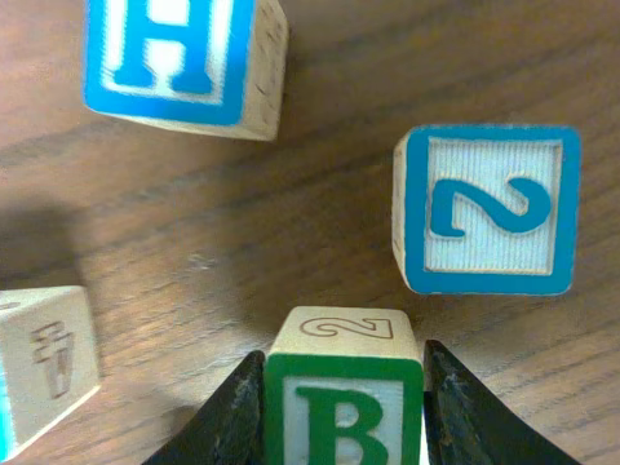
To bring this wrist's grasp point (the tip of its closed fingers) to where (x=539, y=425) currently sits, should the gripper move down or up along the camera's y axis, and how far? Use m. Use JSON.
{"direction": "down", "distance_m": 0.017}

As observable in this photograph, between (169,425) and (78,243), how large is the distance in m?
0.056

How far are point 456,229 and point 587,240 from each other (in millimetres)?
52

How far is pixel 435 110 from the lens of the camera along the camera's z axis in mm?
102

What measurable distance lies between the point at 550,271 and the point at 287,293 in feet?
0.206

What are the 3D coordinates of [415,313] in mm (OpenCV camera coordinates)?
(27, 21, 108)

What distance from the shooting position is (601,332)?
104 millimetres

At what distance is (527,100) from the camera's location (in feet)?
0.325

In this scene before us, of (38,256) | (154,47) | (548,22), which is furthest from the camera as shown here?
(38,256)

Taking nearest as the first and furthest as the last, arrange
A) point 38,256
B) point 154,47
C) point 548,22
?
point 154,47 → point 548,22 → point 38,256

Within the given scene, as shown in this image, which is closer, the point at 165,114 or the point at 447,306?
the point at 165,114

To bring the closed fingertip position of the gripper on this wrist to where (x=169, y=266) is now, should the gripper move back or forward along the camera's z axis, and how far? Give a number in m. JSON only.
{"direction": "forward", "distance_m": 0.019}

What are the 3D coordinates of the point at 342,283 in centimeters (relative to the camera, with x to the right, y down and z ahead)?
(0.9, 1.3, 10.9)

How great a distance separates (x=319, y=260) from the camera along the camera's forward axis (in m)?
0.109

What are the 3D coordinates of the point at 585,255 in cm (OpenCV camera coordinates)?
(7.0, 0.6, 10.2)

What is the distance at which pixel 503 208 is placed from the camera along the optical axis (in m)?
0.072

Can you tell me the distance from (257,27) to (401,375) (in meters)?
0.069

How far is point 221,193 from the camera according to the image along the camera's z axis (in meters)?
0.110

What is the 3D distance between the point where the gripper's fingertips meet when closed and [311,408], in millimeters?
17

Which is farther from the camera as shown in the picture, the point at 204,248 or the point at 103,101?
the point at 204,248

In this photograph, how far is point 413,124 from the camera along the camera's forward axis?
0.103m

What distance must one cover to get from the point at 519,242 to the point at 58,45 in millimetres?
120

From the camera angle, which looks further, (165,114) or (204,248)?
(204,248)

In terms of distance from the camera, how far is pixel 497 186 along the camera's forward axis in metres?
0.073

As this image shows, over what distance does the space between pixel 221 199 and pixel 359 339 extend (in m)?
0.051

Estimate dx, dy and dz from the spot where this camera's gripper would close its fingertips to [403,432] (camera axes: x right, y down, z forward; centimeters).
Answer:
(1.2, 0.3, -1.8)

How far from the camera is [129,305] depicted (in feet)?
0.382
